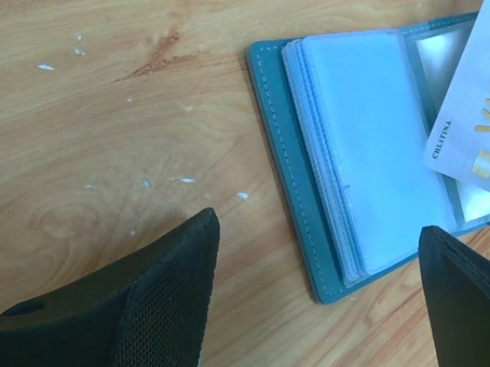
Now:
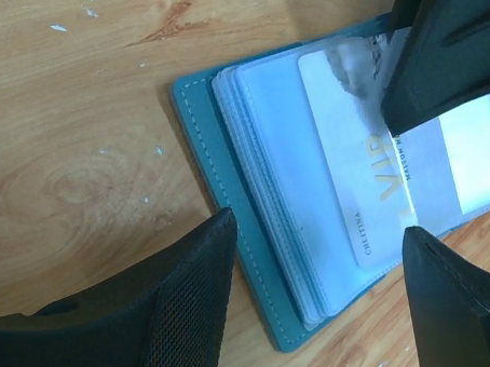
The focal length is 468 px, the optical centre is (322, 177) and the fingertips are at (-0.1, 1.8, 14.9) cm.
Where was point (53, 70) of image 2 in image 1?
[40, 108]
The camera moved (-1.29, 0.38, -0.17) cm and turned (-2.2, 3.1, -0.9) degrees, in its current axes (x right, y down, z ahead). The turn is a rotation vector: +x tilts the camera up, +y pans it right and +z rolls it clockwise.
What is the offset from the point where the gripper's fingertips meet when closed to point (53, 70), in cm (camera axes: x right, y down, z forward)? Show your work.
Same point in image 1: (40, 108)
Lens distortion: small
Without the rotation = (40, 108) rotated by (2.2, -3.1, 0.9) degrees = (4, 82)
Shift in x = 4 − 53 = -49 px
Pixels from centre = 4 − 322 = -318 px
Depth = (focal length × move right − pixels from centre × move ahead) / shift = (468 × (-1.29) − (-318) × (-0.17)) / (-49) = (-603.72 − 54.06) / (-49) = -657.78 / (-49) = 13.4 cm
Right of the camera = (x − centre x) × depth / focal length = (53 − 322) × 13.4 / 468 = -7.7 cm
Down from the camera = (y − centre y) × depth / focal length = (70 − 177) × 13.4 / 468 = -3.1 cm
From the fingertips = (right, down, depth) − fingertips = (-7.7, -3.1, 13.4) − (-0.1, 1.8, 14.9) = (-7.6, -4.9, -1.5) cm
Between the fingers? no
